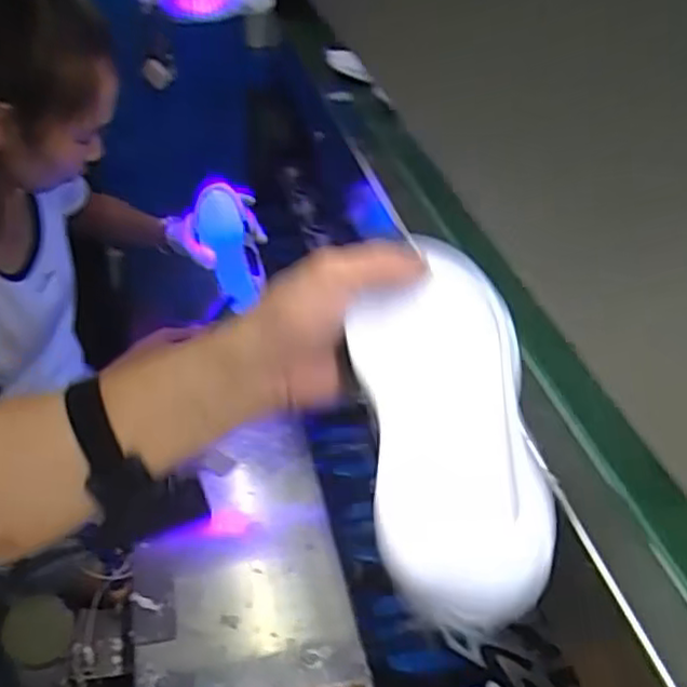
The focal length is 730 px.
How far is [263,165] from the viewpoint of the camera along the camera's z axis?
4.211 ft

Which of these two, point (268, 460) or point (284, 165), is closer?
point (268, 460)

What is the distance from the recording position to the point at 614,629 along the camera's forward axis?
0.486 metres

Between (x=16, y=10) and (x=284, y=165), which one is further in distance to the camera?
(x=284, y=165)

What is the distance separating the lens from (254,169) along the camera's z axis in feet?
4.252

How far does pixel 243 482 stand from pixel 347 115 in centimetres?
45.4

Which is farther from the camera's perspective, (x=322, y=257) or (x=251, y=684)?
(x=251, y=684)

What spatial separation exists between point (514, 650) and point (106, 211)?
784 mm

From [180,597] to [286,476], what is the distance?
20.1 centimetres

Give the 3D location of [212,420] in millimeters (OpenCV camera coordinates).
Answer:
(-77, 45, 420)

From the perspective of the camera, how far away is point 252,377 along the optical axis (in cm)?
40.9

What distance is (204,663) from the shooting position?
69.1cm

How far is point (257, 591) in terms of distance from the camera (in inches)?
29.67

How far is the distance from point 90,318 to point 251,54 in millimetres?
590

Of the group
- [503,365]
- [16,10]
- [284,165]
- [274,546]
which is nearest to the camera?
[503,365]

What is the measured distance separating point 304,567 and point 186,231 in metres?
0.493

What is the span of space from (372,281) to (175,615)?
0.479m

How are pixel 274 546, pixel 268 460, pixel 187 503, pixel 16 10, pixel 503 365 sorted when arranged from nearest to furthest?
pixel 503 365, pixel 187 503, pixel 16 10, pixel 274 546, pixel 268 460

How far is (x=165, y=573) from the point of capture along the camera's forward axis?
0.752m

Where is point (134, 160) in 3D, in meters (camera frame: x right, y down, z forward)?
(-0.337, -0.295, 1.164)

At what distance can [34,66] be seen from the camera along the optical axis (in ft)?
2.138

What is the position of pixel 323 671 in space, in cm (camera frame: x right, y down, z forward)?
(-2.0, 32.0, 69.7)

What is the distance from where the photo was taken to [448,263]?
16.05 inches
